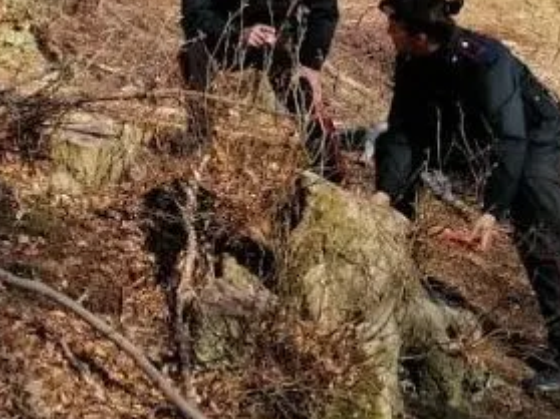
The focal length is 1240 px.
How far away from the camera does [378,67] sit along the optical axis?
1269 centimetres

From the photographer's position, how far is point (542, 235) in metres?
4.90

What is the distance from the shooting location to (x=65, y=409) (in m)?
3.97

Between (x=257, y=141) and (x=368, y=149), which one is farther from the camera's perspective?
(x=368, y=149)

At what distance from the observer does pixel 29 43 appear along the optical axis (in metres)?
9.15

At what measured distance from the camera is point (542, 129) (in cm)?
498

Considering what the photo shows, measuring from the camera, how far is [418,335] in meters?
4.80

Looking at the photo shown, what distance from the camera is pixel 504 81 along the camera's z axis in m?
4.72

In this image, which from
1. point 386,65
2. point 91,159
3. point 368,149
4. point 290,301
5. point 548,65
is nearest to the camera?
point 290,301

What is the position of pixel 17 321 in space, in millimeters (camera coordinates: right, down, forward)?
(-919, 394, 4290)

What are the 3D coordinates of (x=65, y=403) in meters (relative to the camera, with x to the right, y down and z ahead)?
(-0.70, 0.63, 3.99)

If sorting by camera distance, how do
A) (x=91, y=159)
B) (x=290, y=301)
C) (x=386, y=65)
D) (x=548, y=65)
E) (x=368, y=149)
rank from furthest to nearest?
1. (x=548, y=65)
2. (x=386, y=65)
3. (x=368, y=149)
4. (x=91, y=159)
5. (x=290, y=301)

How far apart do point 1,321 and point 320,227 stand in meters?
1.19

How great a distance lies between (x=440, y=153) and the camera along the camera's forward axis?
5.04 meters

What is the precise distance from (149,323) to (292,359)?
0.58 metres

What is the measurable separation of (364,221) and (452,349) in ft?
2.20

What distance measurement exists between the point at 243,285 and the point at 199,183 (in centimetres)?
50

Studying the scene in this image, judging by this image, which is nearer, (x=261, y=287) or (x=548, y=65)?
(x=261, y=287)

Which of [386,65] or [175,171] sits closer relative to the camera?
[175,171]

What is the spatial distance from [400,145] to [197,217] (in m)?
0.94

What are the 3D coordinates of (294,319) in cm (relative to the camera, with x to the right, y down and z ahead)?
(5, 37, 423)

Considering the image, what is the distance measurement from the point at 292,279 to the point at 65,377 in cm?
87

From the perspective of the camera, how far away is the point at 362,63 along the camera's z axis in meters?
12.5
